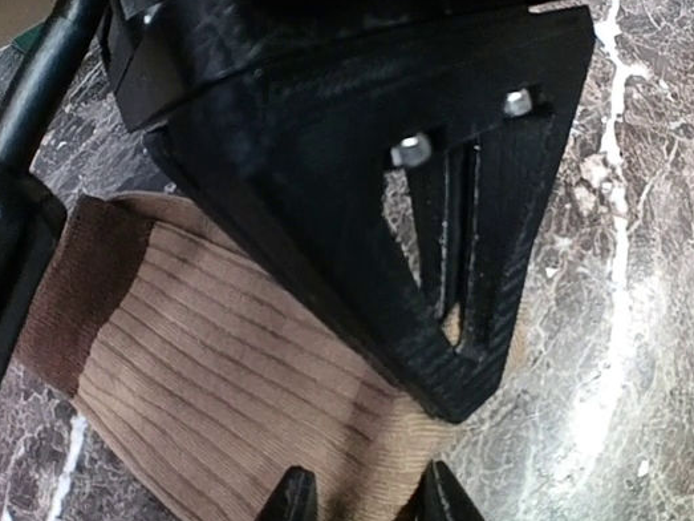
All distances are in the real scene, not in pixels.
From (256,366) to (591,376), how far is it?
0.329 feet

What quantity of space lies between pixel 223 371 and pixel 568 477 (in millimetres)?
107

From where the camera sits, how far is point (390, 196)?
0.15 metres

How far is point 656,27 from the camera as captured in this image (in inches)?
6.70

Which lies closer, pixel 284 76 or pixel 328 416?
pixel 284 76

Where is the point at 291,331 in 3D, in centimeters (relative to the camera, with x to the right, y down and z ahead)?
(-1.5, 2.0, 12.5)

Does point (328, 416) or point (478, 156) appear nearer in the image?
point (478, 156)

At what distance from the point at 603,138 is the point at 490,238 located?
11.4 cm

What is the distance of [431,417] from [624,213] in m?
0.11

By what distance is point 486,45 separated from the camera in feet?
0.17

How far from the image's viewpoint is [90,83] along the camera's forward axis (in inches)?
8.02

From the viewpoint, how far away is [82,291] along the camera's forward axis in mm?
132

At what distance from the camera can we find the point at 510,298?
8.2 cm

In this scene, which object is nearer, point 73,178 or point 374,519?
point 374,519

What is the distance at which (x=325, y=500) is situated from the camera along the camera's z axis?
4.00 inches

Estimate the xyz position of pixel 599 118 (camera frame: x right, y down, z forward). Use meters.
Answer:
(0.100, -0.055, 0.155)

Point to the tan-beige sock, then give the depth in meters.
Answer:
[195,372], 0.129 meters

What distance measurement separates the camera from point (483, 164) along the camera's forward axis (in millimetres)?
68
